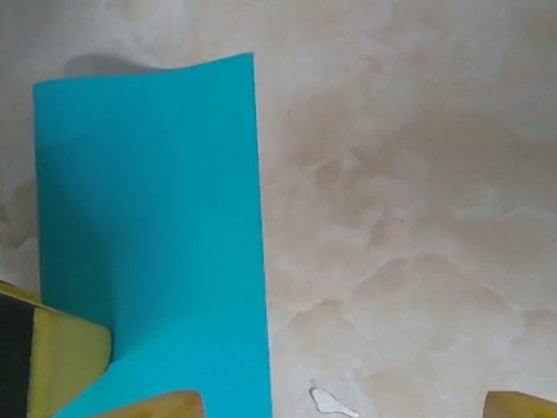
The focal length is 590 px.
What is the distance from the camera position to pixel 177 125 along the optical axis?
8.07 inches

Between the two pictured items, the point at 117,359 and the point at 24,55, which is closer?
the point at 117,359

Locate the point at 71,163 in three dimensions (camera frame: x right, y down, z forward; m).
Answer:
(-0.081, -0.018, 0.239)

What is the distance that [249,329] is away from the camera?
0.621 feet

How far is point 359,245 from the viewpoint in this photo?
0.543 ft

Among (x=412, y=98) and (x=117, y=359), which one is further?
(x=117, y=359)

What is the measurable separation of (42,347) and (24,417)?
2.0 cm

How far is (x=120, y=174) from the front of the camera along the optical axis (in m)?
0.221

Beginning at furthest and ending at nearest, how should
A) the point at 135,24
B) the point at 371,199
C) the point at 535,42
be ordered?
the point at 135,24, the point at 371,199, the point at 535,42

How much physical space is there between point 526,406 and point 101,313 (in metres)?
0.182

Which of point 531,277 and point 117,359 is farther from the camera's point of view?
point 117,359

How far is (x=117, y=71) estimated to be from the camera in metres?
0.224

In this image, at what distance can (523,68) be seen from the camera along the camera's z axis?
0.138 metres

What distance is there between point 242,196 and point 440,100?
71 mm

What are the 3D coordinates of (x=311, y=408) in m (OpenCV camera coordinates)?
(0.010, 0.060, 0.176)

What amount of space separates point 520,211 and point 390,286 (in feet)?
0.136

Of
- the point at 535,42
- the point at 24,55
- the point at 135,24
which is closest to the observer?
the point at 535,42

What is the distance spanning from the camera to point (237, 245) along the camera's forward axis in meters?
0.191

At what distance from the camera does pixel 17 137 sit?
26.2 centimetres

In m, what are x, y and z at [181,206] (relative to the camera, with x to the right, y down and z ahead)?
(-0.033, -0.001, 0.205)

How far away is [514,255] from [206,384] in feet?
0.369

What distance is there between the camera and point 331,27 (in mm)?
169

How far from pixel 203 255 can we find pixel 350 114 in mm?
71
